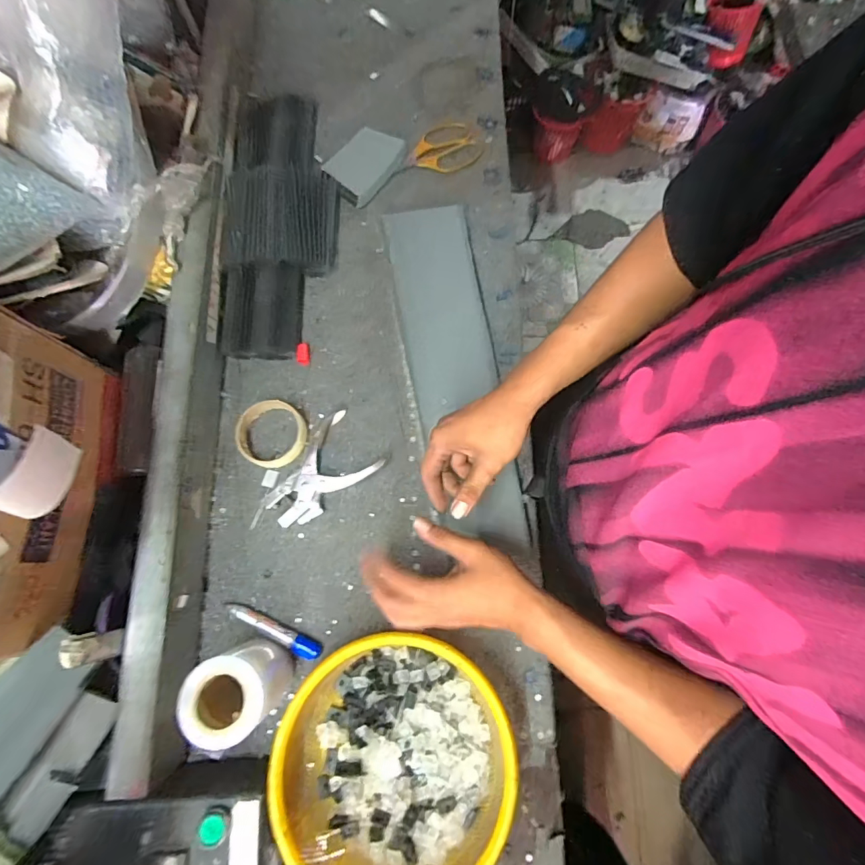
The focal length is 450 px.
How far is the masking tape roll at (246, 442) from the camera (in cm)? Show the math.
Edges: (234, 434), (308, 434)
Actual size across the view ~ 9.6 cm
Size in pixels = 308 - 234 = 74 px
Depth = focal length * actual size / size in pixels = 450 * 9.6 / 74 = 58.4 cm
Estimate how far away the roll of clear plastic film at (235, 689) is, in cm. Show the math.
Edges: (186, 742), (284, 648)
Actual size across the view ~ 14.2 cm
Size in pixels = sqrt((284 - 186)**2 + (742 - 648)**2) = 136 px
Depth = focal length * actual size / size in pixels = 450 * 14.2 / 136 = 47.0 cm
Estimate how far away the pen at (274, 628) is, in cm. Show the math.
Edges: (226, 607), (321, 655)
Actual size across the view ~ 12.5 cm
Size in pixels = sqrt((321 - 226)**2 + (655 - 607)**2) = 106 px
Depth = focal length * actual size / size in pixels = 450 * 12.5 / 106 = 53.1 cm
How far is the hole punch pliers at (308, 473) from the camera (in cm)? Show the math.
Edges: (252, 527), (386, 459)
Actual size across the view ~ 19.2 cm
Size in pixels = sqrt((386 - 252)**2 + (527 - 459)**2) = 150 px
Depth = focal length * actual size / size in pixels = 450 * 19.2 / 150 = 57.6 cm
